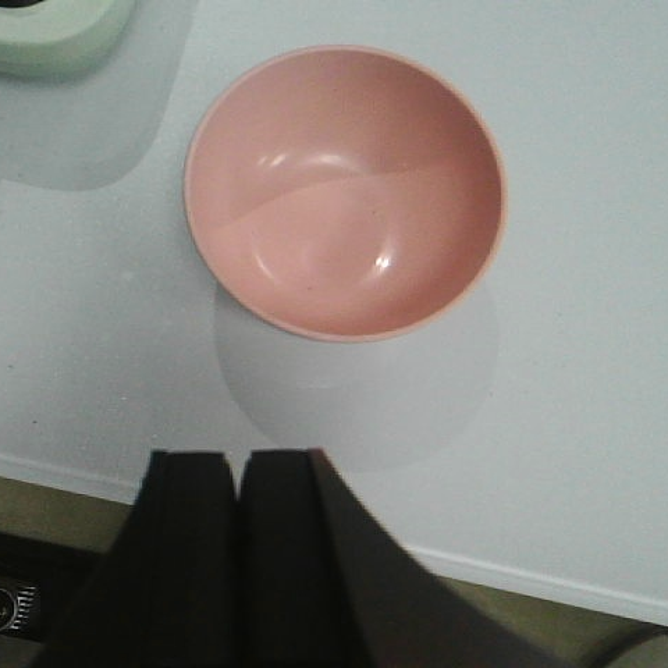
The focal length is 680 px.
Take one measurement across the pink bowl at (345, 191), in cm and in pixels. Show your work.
True size ≈ 13.4 cm
Edge pixels: (185, 193), (503, 193)
Size in the image = 503 - 185 = 318 px
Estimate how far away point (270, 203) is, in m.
0.334
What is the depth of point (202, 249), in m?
0.281
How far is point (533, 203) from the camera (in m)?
0.347
